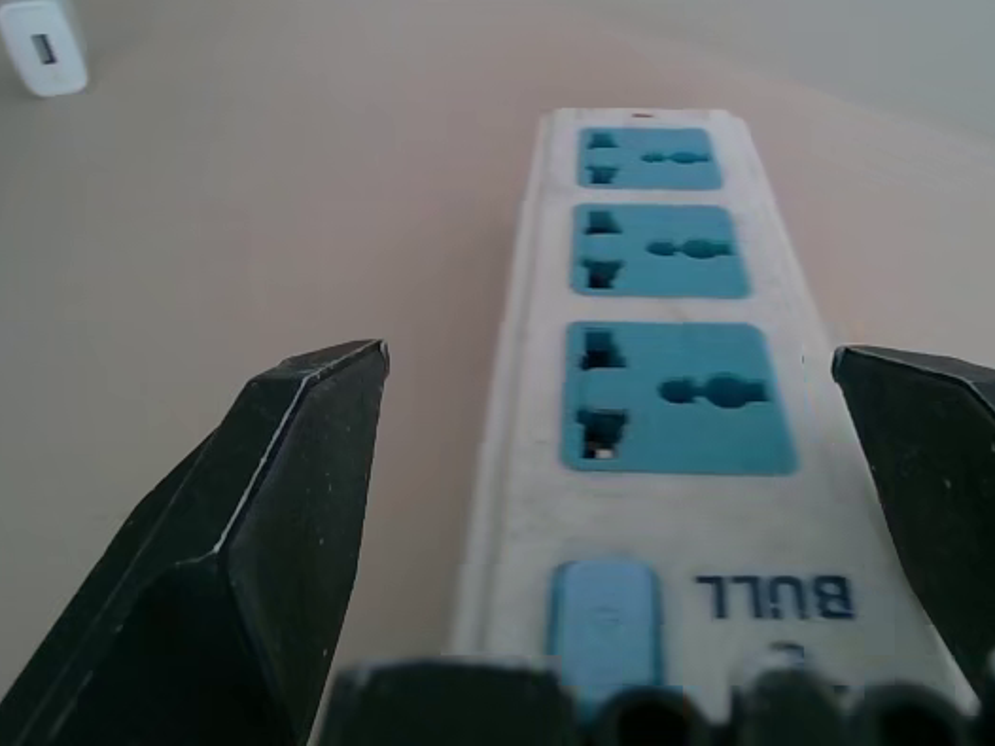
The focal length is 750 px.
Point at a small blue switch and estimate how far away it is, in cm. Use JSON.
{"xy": [604, 616], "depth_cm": 8.0}
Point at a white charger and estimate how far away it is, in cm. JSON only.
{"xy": [44, 36], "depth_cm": 30.1}
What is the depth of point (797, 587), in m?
0.08
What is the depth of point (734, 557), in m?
0.09
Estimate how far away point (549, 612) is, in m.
0.08
